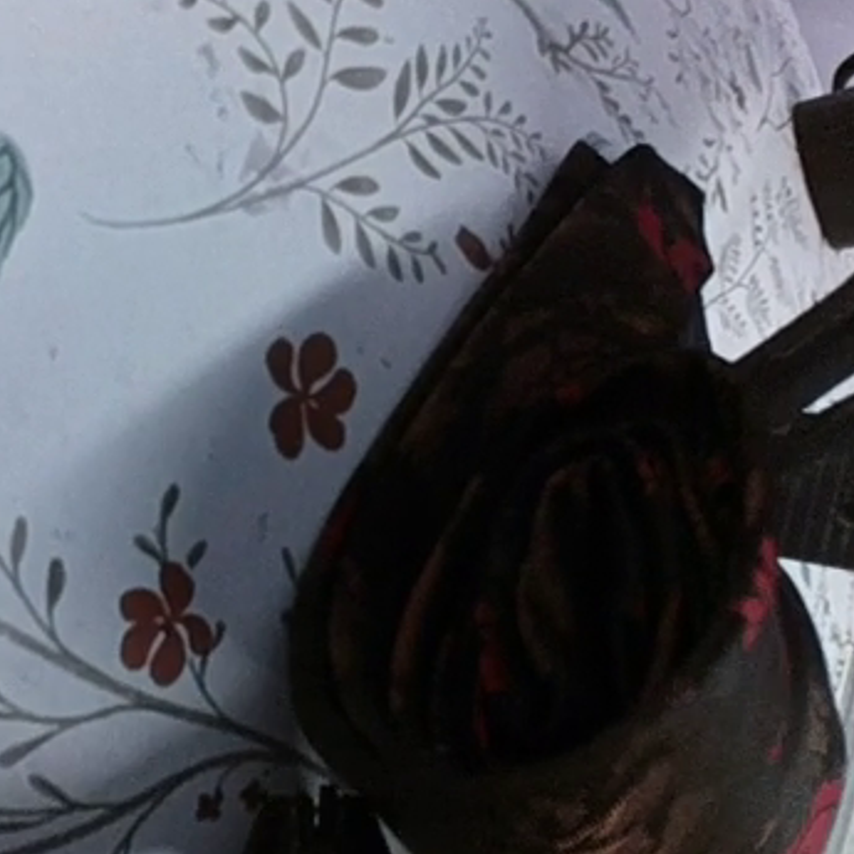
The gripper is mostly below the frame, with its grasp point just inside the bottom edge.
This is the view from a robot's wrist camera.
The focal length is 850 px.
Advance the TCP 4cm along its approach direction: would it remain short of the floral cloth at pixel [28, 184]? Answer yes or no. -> no
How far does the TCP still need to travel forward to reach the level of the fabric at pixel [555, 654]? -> 0.6cm
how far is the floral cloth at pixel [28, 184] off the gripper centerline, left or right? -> 3.1cm left
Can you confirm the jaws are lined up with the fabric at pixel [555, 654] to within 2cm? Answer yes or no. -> no
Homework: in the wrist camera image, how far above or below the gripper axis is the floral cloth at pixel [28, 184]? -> 7.2cm up
